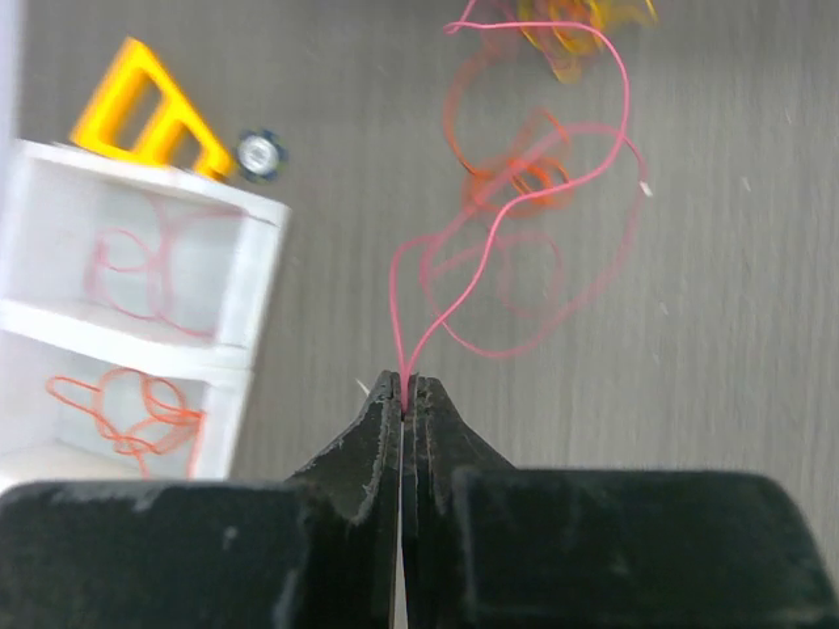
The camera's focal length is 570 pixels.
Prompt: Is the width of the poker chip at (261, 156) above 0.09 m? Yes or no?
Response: No.

